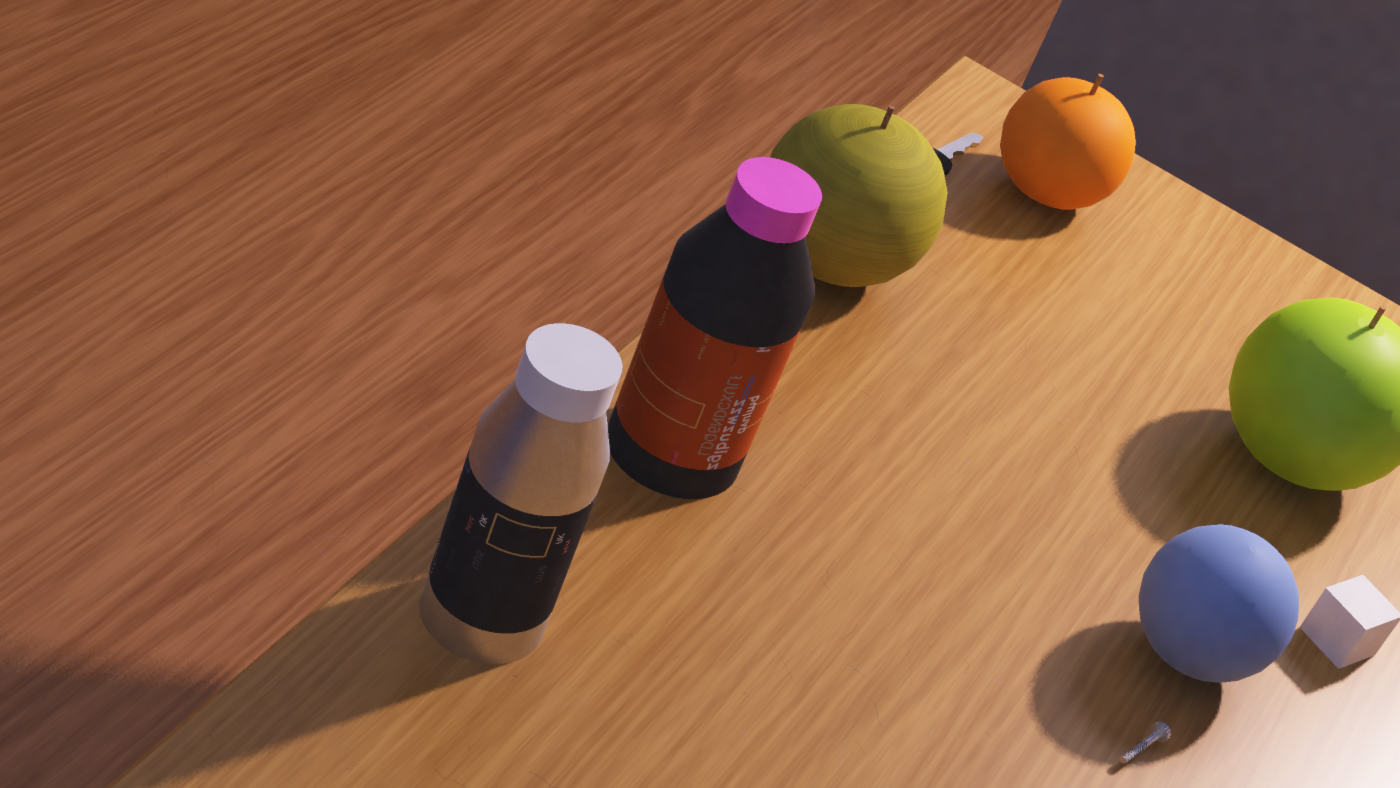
- how far away is the bottle seen at (718, 335) from the cube seen at (1350, 621)
- 27.1 centimeters
- Distance of the point at (576, 110) relative to the ball seen at (1218, 603)?
- 161.8 centimeters
- Compute the depth of the bottle seen at (718, 335) in camera coordinates.
- 81.1 centimeters
